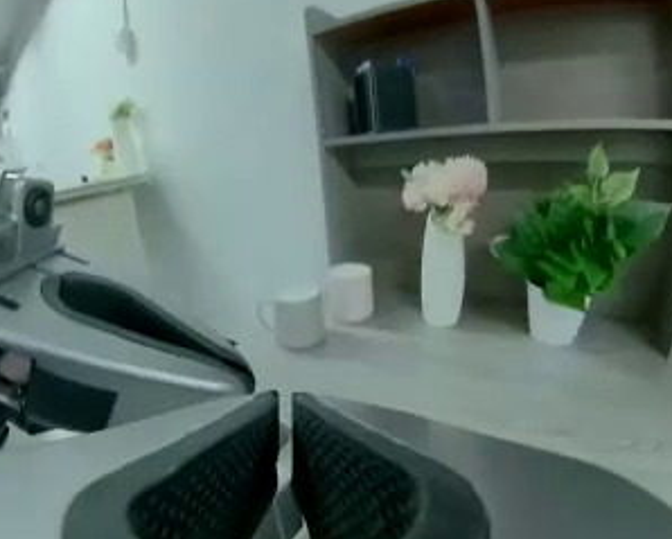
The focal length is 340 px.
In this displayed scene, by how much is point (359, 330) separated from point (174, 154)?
958mm

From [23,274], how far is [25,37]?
3615mm

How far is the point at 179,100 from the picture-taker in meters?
1.006

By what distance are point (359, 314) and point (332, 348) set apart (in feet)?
0.318

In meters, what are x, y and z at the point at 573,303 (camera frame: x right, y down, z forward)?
(0.317, 0.050, 0.417)

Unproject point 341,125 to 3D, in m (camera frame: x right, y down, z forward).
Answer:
(0.016, -0.296, 0.662)

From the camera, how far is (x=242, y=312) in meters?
1.171

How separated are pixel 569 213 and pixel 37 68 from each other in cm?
326.5

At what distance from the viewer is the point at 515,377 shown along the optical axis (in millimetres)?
465

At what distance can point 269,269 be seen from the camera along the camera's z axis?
1.029 metres

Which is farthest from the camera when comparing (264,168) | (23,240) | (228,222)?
(228,222)

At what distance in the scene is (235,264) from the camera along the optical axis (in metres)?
1.107

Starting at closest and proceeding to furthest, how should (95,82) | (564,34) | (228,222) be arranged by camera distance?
(564,34), (228,222), (95,82)

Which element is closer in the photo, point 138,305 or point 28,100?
point 138,305

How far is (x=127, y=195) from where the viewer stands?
3.093ft

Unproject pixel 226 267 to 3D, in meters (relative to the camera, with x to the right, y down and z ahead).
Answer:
(-0.379, -0.004, 1.141)

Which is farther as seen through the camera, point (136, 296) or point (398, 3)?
point (398, 3)

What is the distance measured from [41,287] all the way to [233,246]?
1016mm

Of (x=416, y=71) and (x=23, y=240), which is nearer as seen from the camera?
(x=23, y=240)

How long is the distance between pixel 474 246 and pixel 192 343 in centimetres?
63.8

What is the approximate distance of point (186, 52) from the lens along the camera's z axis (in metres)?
0.918

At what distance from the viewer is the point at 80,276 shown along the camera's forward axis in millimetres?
127

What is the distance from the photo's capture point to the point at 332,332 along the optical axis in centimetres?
62.5
